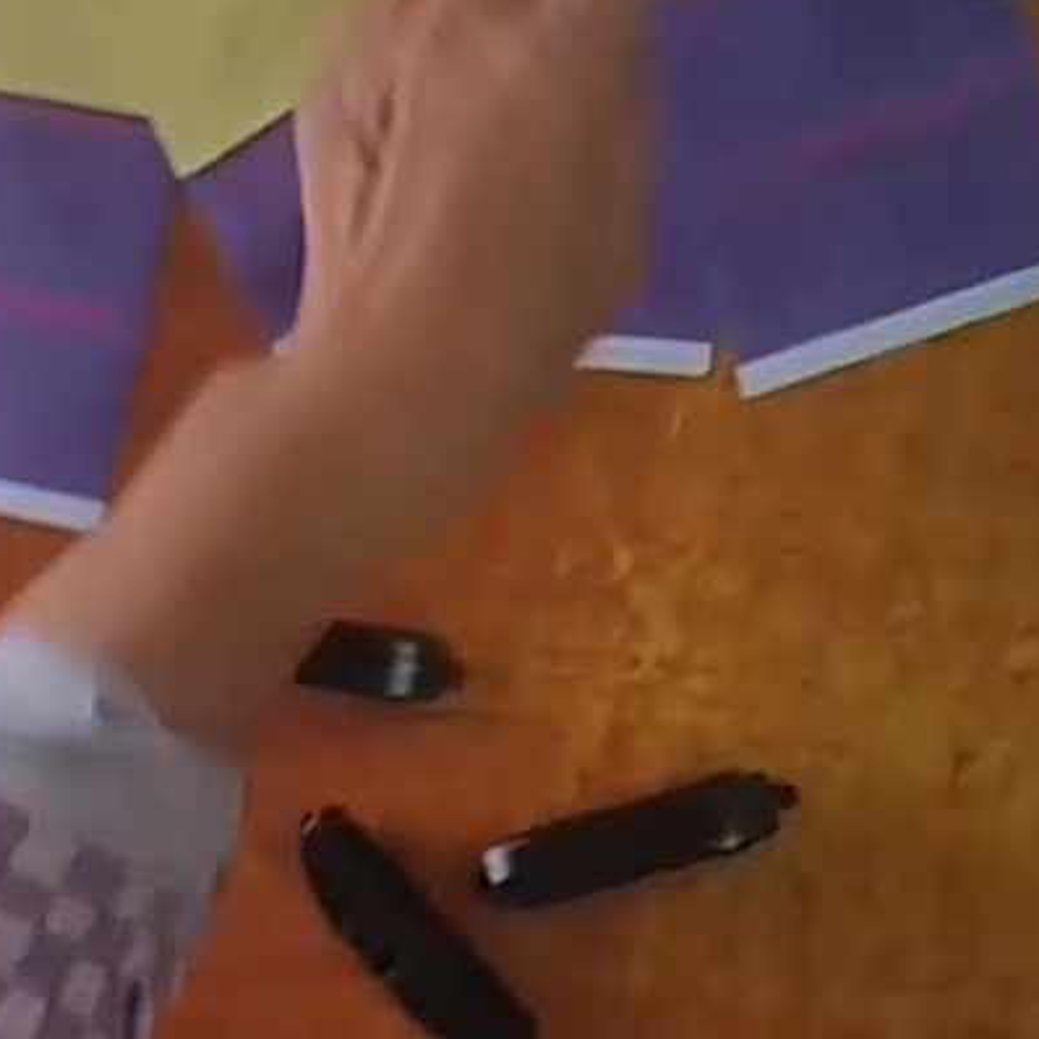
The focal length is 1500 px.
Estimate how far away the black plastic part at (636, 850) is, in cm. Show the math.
Endpoints: (478, 888), (798, 794)
Actual size ≈ 8.5 cm
Size in pixels = √((798 − 478)² + (888 − 794)²) = 334 px
Distance = focal length × actual size ÷ size in pixels = 1500 × 8.5 ÷ 334 = 38.2 cm
